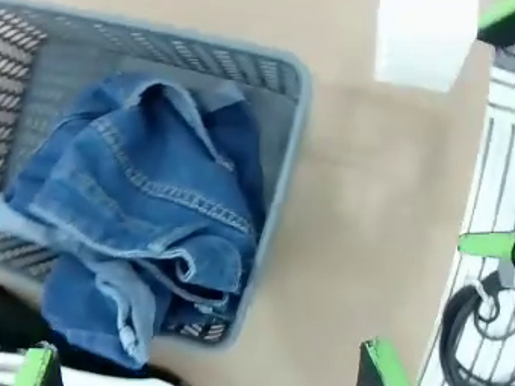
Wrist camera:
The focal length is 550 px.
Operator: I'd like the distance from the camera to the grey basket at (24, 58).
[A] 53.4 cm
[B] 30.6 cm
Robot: A
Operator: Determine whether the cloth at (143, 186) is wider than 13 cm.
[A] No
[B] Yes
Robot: B
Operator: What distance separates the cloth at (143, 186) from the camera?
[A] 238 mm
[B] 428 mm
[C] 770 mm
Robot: B
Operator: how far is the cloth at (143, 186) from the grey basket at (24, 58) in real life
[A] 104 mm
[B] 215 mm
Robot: B
